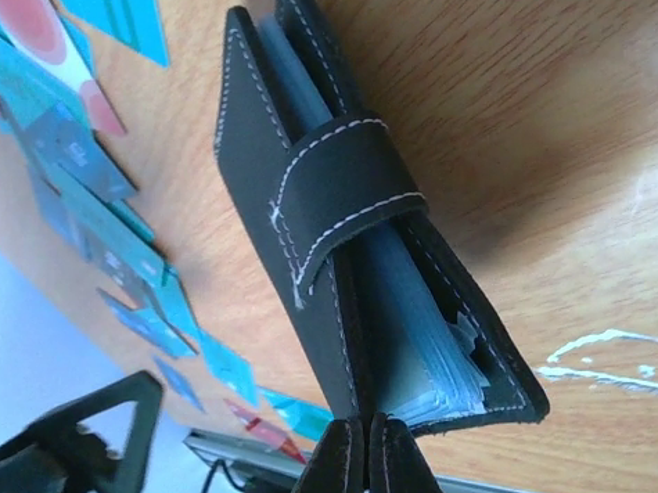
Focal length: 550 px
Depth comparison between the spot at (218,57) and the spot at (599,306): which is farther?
The spot at (218,57) lies farther out.
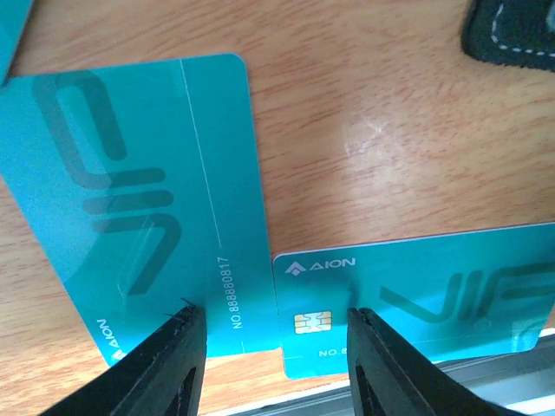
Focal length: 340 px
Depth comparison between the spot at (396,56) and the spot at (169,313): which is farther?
The spot at (169,313) lies farther out.
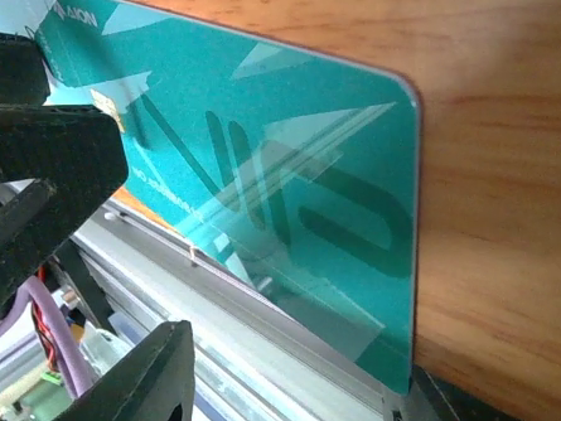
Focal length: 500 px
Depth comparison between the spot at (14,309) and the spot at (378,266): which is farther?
The spot at (14,309) lies farther out.
